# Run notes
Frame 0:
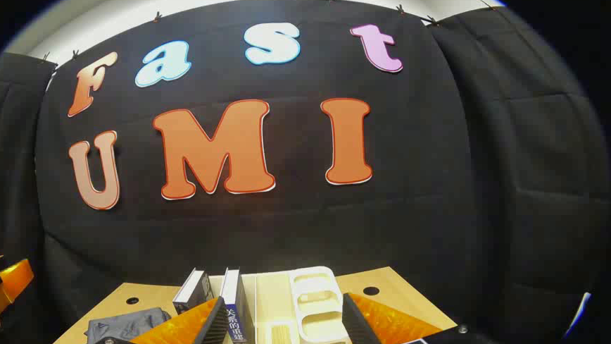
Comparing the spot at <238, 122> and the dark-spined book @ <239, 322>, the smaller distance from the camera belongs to the dark-spined book @ <239, 322>.
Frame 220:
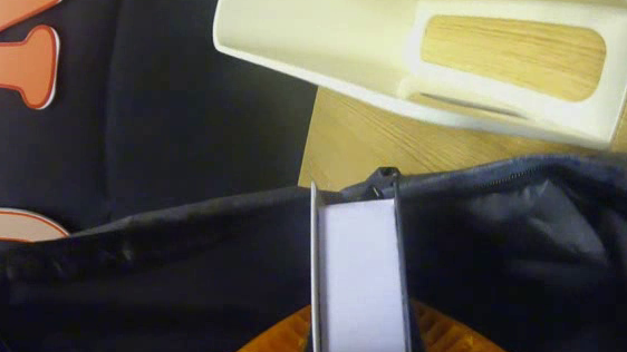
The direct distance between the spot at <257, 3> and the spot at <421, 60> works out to 0.15 m.
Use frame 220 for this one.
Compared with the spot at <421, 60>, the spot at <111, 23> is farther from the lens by 0.08 m.
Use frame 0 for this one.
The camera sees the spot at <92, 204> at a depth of 0.53 m.
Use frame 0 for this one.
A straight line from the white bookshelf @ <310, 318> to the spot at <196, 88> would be 0.75 m long.
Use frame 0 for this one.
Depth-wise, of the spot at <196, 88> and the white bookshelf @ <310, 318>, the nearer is the white bookshelf @ <310, 318>.
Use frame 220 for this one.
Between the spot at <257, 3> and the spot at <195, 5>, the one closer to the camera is the spot at <257, 3>.
